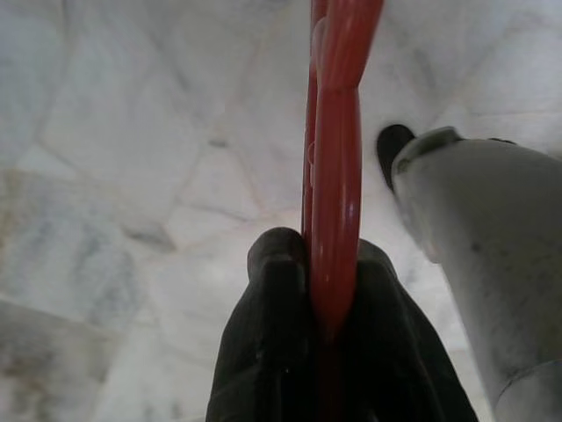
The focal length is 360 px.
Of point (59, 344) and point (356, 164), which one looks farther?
point (59, 344)

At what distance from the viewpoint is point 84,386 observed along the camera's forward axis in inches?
33.55

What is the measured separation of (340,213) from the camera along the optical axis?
6.1cm

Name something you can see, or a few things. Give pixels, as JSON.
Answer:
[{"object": "pale marble floor", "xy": [115, 176]}, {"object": "red hanger", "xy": [338, 168]}]

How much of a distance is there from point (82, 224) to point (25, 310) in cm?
29.7

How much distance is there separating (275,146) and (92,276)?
0.505 metres

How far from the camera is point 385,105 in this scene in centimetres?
58.0

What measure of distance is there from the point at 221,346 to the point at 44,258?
91.3 centimetres

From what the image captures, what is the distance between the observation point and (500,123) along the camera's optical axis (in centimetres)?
56.7

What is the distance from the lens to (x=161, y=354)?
2.625ft

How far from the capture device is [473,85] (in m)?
0.558

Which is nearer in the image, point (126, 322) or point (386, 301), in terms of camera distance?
point (386, 301)

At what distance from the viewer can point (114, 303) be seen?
30.81 inches

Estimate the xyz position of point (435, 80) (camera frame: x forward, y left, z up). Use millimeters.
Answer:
(563, -241, 213)

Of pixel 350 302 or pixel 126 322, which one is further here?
pixel 126 322

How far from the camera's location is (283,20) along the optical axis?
22.62 inches

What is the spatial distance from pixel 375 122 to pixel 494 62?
201mm

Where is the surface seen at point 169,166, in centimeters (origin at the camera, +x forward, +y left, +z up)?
(66.6, 21.8, 8.8)
